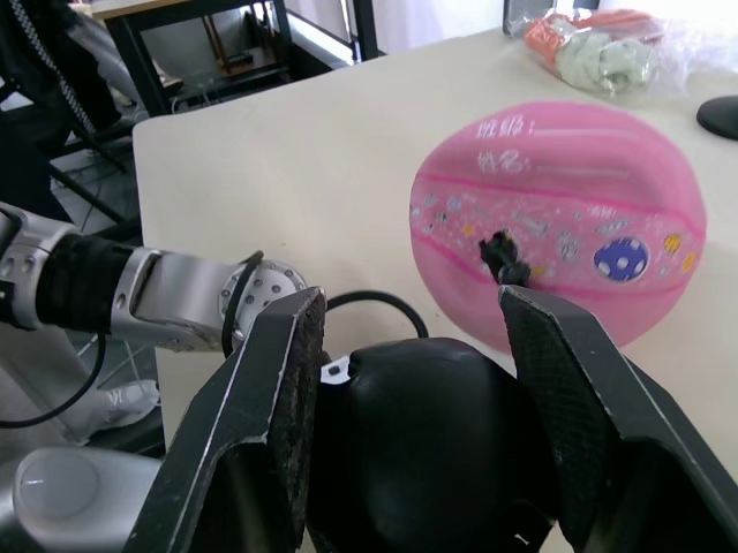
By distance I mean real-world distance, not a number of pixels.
### Give an estimate of the distance between the spot at <601, 342> and the spot at <684, 100>.
0.648 m.

### Checking: how far is the spot at <588, 44> from the spot at <683, 270>?
0.472 m.

### depth of the spot at <684, 100>
0.556 m.

### Is the spot at <516, 307> more than 0.2 m from where the picture was taken? Return a boolean.
False

### What's the extra depth of the spot at <588, 44> beyond the spot at <736, 313>?
0.263 m.

### What's the straight distance from the spot at <421, 384> over to the spot at <516, 307>?
0.027 m.

### Compare the spot at <421, 384> with the spot at <683, 270>: which one is closer to the camera?
The spot at <421, 384>.

### How far into the scene is the spot at <601, 342>, counting from the camera?
0.068 m.

